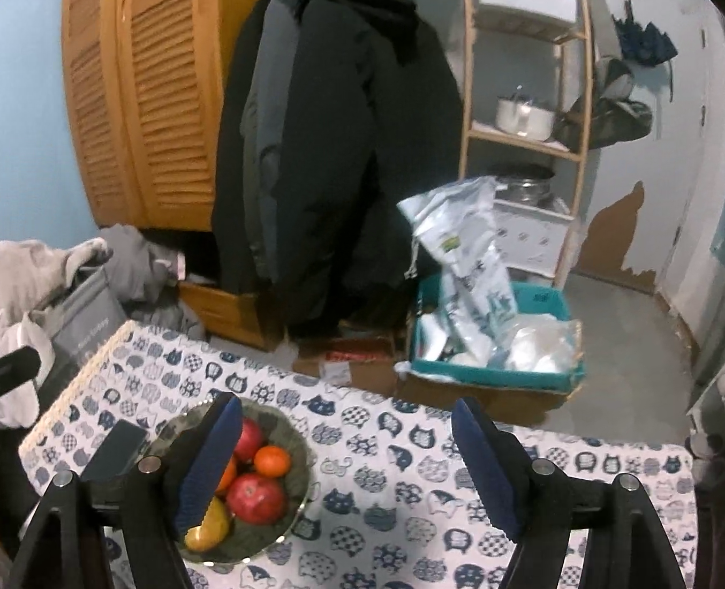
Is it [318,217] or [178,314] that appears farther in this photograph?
[178,314]

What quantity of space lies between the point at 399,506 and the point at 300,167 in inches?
21.21

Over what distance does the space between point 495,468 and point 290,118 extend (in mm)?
593

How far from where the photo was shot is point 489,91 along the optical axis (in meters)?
0.80

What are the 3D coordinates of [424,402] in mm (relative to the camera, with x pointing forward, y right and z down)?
(630, 126, 215)

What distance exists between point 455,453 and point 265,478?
248 millimetres

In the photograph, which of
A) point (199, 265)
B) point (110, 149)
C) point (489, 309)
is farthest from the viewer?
point (199, 265)

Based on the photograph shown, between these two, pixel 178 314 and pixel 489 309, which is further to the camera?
pixel 178 314

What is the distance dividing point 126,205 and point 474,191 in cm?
100.3

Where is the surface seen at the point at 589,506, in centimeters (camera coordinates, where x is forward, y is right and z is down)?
(5.4, 5.7, 5.1)

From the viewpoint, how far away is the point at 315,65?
1.563 feet

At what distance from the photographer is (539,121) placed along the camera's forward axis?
23.92 inches

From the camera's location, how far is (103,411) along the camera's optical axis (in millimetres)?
423

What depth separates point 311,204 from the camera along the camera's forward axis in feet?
1.82

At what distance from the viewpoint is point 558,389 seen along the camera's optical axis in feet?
1.75

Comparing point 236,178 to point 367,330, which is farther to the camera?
point 367,330

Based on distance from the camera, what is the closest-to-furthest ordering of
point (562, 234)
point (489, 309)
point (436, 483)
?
point (436, 483) < point (489, 309) < point (562, 234)

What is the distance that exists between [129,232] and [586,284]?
1945mm

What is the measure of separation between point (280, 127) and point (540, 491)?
61.9 centimetres

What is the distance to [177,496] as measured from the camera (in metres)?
0.06

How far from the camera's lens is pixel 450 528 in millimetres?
316

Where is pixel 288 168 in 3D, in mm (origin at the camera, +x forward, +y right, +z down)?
(549, -129, -225)

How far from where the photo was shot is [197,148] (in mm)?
668
